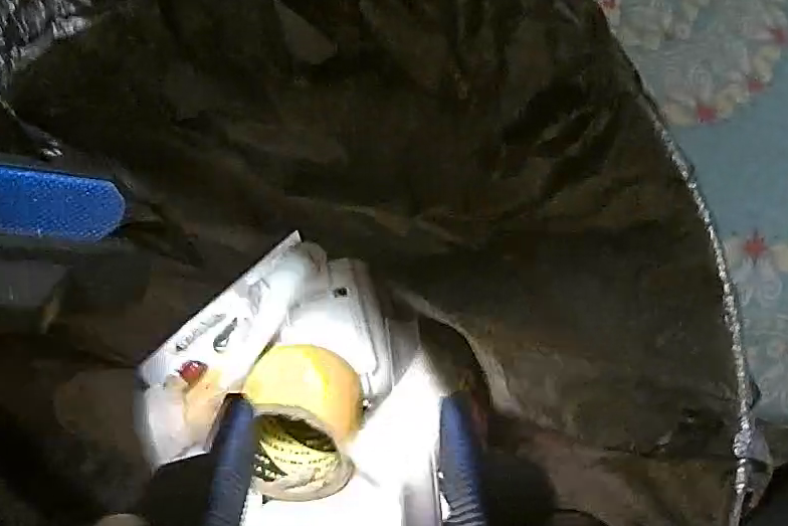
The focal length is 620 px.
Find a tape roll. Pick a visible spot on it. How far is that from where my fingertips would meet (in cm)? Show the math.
Where the fingertips would meet: pixel (361, 441), depth ≈ 12.9 cm
Tape roll: pixel (306, 392), depth ≈ 18.8 cm
Forward = object depth - fingertip depth = 18.8 - 12.9 = 5.9 cm
Right of the fingertips ≈ -1.7 cm
Down from the fingertips ≈ 0.1 cm
Straight-line distance = sqrt(forward^2 + right^2 + down^2) = sqrt(5.9^2 + (-1.7)^2 + 0.1^2) = 6.1 cm
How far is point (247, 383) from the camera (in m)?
0.198
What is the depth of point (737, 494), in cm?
6.8
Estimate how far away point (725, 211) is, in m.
0.205
